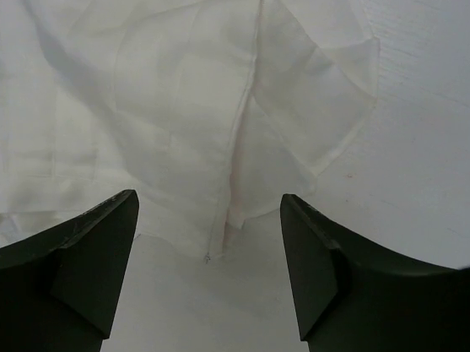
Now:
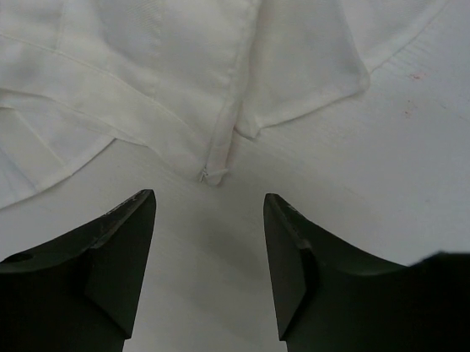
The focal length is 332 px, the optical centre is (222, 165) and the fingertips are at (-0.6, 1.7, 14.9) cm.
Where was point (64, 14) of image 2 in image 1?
[98, 156]
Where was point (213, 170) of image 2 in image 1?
[214, 254]
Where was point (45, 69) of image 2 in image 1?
[87, 194]
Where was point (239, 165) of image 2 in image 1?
[232, 249]
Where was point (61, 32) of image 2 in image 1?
[96, 168]
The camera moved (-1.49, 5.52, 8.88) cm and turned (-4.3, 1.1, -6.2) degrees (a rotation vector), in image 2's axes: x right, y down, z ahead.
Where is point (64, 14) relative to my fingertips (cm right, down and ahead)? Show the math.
Same point in image 1: (98, 156)
Lens distortion: small
Without the rotation = (98, 156) rotated by (4.3, -1.1, 6.2) degrees = (93, 117)
Parallax in y = 117 - 14 = 103 px
Pixels from centre = 117 - 165 = -48 px
Depth = (focal length * move down - pixels from centre * move ahead) / parallax = (332 * 5.52 - (-48) * 8.88) / 103 = (1832.64 - (-426.24)) / 103 = 2258.88 / 103 = 21.9 cm
Right of the camera: about -10.6 cm
Down from the camera: about -10.1 cm
Offset = (right, down, depth) - fingertips = (-10.6, -10.1, 21.9) - (-0.6, 1.7, 14.9) = (-10.0, -11.8, 7.0) cm
Between the fingers? no
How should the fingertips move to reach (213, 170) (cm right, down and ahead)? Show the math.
Same point in image 1: (214, 254)
Lens distortion: small
Without the rotation = (214, 254) rotated by (4.3, -1.1, 6.2) degrees = (200, 226)
Parallax in y = 226 - 170 = 56 px
Pixels from centre = 226 - 165 = 61 px
Depth = (focal length * move down - pixels from centre * move ahead) / parallax = (332 * 5.52 - 61 * 8.88) / 56 = (1832.64 - 541.68) / 56 = 1290.96 / 56 = 23.1 cm
Right of the camera = (x - centre x) * depth / focal length = (213 - 222) * 23.1 / 332 = -0.6 cm
Down from the camera = (y - centre y) * depth / focal length = (170 - 165) * 23.1 / 332 = 0.3 cm
Offset = (right, down, depth) - fingertips = (-0.6, 0.3, 23.1) - (-0.6, 1.7, 14.9) = (0.0, -1.4, 8.2) cm
Between the fingers? no
